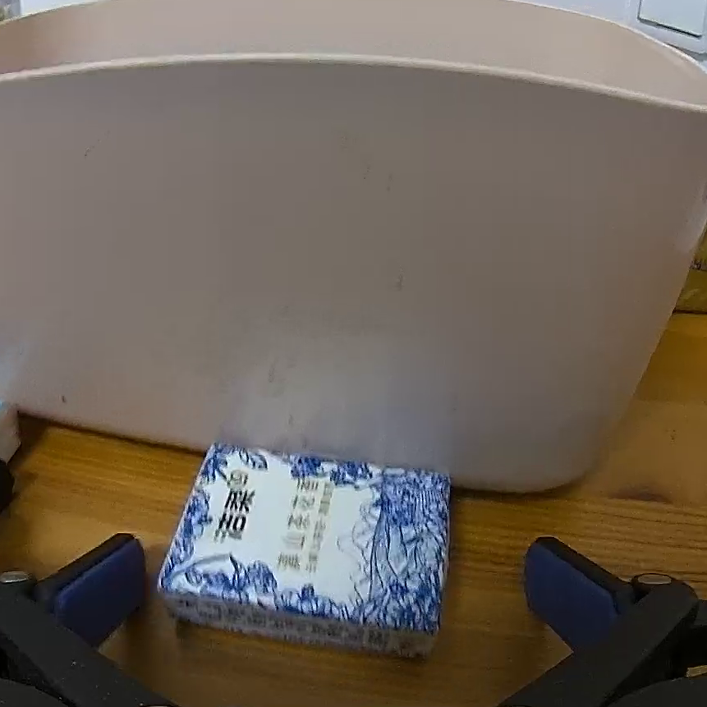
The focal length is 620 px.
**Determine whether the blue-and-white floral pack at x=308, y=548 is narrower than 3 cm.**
No.

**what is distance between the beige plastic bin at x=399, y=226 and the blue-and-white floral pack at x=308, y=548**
~73 mm.

